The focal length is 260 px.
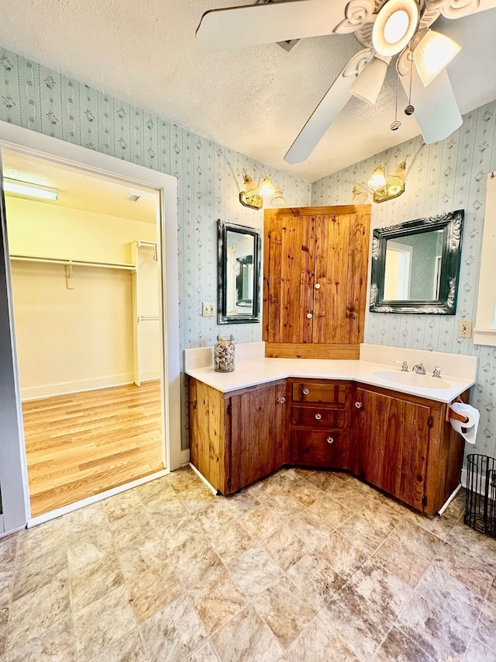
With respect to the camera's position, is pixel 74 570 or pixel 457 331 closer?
pixel 74 570

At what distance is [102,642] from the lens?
101 centimetres

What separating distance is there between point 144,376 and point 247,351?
2.49m

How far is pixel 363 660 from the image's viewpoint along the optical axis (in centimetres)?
96

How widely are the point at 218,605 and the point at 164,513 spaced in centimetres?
66

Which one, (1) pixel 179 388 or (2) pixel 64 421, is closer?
(1) pixel 179 388

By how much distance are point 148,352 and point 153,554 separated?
124 inches

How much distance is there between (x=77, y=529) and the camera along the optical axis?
153 centimetres

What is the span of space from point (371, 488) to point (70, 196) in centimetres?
417

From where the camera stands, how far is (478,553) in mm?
1388

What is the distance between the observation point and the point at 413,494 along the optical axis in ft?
5.38

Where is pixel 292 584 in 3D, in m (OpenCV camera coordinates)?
(0.21, 1.19, 1.23)

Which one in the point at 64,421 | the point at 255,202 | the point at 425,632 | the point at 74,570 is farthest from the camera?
the point at 64,421

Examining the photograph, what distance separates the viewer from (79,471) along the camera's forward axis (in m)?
2.05

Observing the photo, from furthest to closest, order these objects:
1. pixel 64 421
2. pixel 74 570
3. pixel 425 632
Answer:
1. pixel 64 421
2. pixel 74 570
3. pixel 425 632

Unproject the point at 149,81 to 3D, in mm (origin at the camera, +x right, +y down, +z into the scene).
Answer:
(-584, -1469, 1541)

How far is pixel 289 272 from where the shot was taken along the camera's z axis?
2447 millimetres

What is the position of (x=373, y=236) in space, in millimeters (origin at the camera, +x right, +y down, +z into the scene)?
(1106, -835, 2305)

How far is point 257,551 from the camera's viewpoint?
1.39 m

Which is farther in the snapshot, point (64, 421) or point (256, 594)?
point (64, 421)

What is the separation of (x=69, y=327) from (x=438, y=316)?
4272mm

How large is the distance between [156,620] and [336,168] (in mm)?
3290

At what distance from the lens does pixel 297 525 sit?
1.56m
